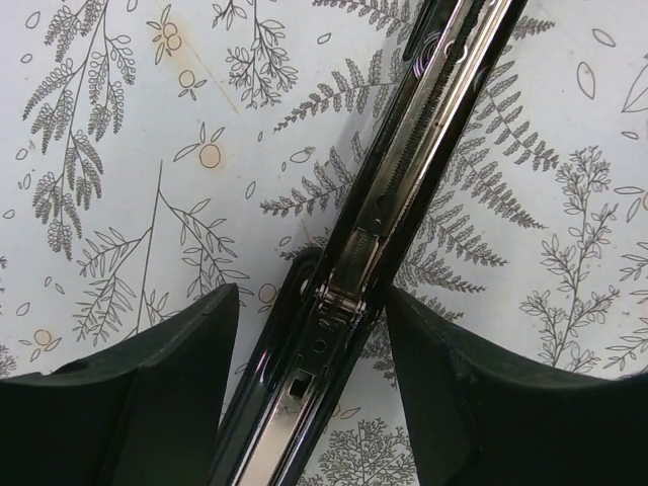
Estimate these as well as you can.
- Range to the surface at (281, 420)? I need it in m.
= 0.143
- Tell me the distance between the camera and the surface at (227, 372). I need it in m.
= 0.129
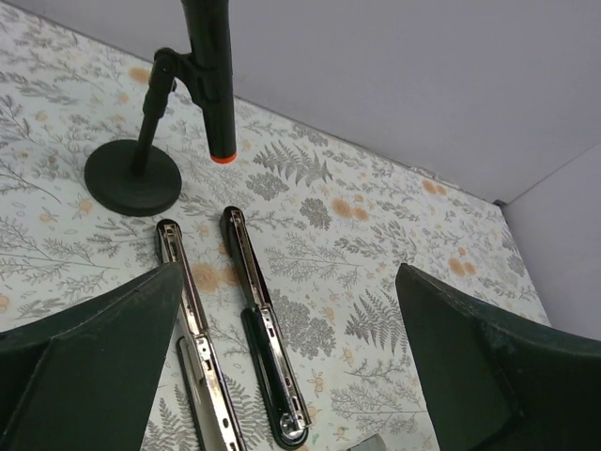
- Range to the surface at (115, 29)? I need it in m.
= 0.577
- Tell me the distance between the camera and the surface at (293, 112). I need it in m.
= 0.725
